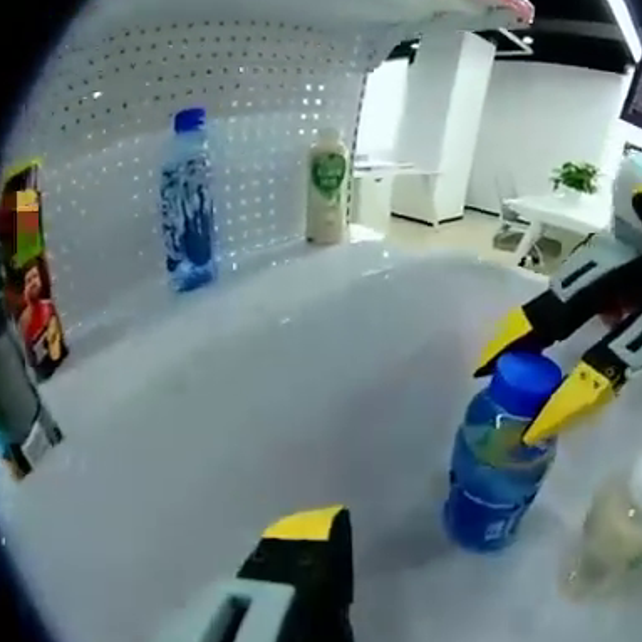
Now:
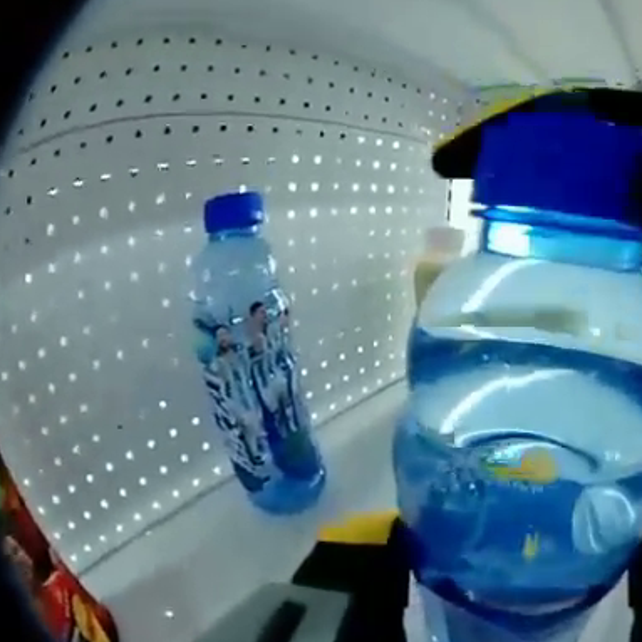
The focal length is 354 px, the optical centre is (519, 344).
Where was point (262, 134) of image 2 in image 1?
[217, 75]
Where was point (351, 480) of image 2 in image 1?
[231, 279]
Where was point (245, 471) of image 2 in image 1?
[170, 259]
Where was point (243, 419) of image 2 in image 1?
[174, 223]
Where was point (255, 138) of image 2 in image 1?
[213, 77]
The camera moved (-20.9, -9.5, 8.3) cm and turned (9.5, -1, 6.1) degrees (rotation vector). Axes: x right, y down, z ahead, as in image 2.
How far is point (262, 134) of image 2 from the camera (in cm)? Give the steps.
Same point in image 1: (217, 75)
Lens distortion: too large to triangulate
Depth by eye ≈ 18.6 cm
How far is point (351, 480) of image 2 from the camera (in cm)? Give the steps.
Same point in image 1: (231, 279)
Lens distortion: too large to triangulate
Depth by eye ≈ 23.9 cm
